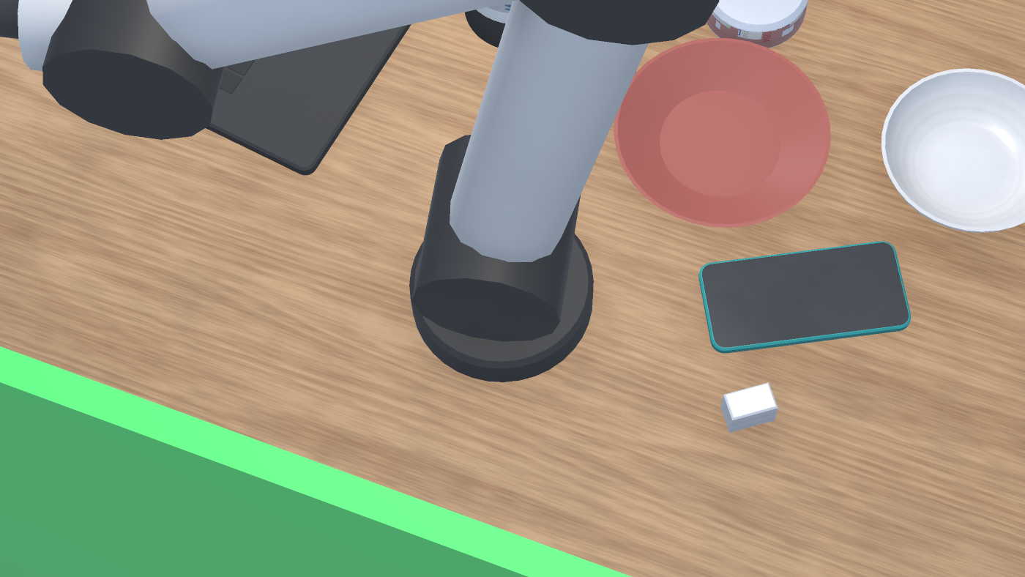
Q: What is the true 3D distance from the plate @ [722, 132] to pixel [756, 553]? In metres, please. Reply in plain English.
A: About 0.3 m, straight-line.
Q: How far is pixel [756, 553] from me, looking through this camera? In metres, please. Reply in plain English.
A: Somewhere near 1.4 m.
Q: How far is the bowl @ [960, 149] from where the picture was taken? In metres, please. Reply in plain English.
A: 1.5 m, roughly.
Q: Need depth of the phone @ [804, 296] from the camera. In metres, please. Reply in plain English.
A: The phone @ [804, 296] sits about 1.5 m away.
Q: Which sits closer to the camera, pixel [502, 544] or the plate @ [722, 132], in this frame? Reply in plain English.
A: Pixel [502, 544], by the look of it.
Q: quick q: pixel [778, 35] under 0.94 m from the cam? Reply YES or NO.
A: NO
Q: Estimate the distance from the camera to the block @ [749, 407]. In metres, please. Reply in plain English.
A: 1.4 m.
Q: Depth to pixel [534, 540], please. In metres, please. Reply in plain English.
A: It's roughly 1.4 m from the lens.
